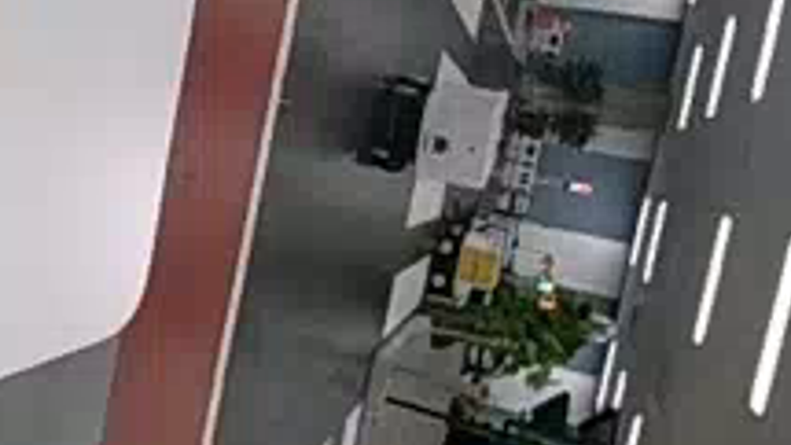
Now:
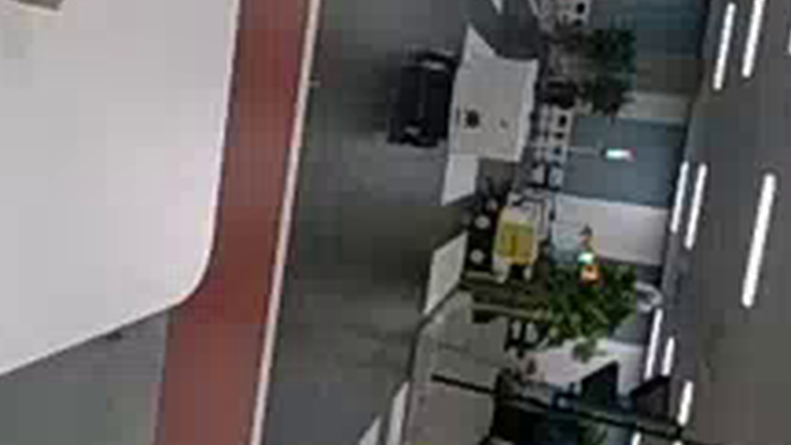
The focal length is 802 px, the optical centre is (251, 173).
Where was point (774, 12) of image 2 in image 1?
[739, 58]
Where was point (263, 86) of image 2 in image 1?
[232, 101]
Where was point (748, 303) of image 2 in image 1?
[699, 341]
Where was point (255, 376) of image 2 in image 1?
[207, 391]
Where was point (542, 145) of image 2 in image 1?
[509, 173]
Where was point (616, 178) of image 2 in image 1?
[579, 209]
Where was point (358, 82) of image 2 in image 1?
[329, 103]
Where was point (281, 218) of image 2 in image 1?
[243, 234]
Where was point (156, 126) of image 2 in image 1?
[94, 161]
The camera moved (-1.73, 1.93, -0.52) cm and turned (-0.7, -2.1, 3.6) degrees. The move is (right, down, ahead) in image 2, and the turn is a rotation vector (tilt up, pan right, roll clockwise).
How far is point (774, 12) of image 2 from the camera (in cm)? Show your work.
Match in image 1: (739, 58)
Lens distortion: small
With the camera's turn undone = (739, 58) rotated by (0.7, 2.1, -3.6) degrees = (772, 13)
Disparity in x = 772 − 774 = -2 px, too small to triangulate
Estimated depth ≈ 860.4 cm
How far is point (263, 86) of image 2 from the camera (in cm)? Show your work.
Match in image 1: (232, 101)
Lens distortion: small
With the camera's turn undone = (232, 101) rotated by (0.7, 2.1, -3.6) degrees = (257, 92)
Disparity in x = 257 − 263 = -6 px, too small to triangulate
Estimated depth ≈ 272.5 cm
